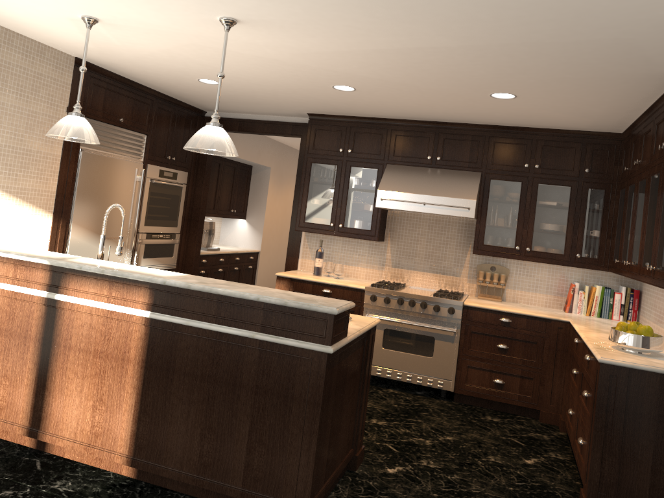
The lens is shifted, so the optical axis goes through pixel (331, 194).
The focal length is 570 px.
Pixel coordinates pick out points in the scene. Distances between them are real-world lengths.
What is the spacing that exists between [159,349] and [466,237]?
3616 mm

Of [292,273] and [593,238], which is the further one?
[292,273]

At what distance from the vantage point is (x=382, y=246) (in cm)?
605

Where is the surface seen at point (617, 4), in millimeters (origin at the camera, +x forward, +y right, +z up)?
(2503, 1249, 831)

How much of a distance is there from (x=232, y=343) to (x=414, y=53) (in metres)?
2.03

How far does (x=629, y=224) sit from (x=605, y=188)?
0.73 meters

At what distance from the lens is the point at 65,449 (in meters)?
3.22

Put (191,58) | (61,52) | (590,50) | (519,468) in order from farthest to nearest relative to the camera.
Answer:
(61,52)
(191,58)
(519,468)
(590,50)

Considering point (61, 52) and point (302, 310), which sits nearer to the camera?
point (302, 310)

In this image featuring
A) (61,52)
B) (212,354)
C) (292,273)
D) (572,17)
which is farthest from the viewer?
(292,273)

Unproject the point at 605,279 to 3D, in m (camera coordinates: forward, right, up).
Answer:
(5.39, 2.58, -0.80)

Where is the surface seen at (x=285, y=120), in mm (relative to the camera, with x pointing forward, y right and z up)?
(6491, -526, 839)

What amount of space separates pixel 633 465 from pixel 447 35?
262cm

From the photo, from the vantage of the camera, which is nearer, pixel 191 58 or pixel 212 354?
pixel 212 354

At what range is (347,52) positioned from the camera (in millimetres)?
3710

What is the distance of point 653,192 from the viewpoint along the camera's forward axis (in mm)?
3849

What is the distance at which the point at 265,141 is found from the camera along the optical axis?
838 centimetres

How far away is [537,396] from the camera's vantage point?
493cm

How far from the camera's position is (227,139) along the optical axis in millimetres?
3259

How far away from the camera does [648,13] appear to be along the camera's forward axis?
255 cm

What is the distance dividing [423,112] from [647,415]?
3.04m

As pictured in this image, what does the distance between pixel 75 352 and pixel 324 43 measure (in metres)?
2.31

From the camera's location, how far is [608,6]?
2527 millimetres
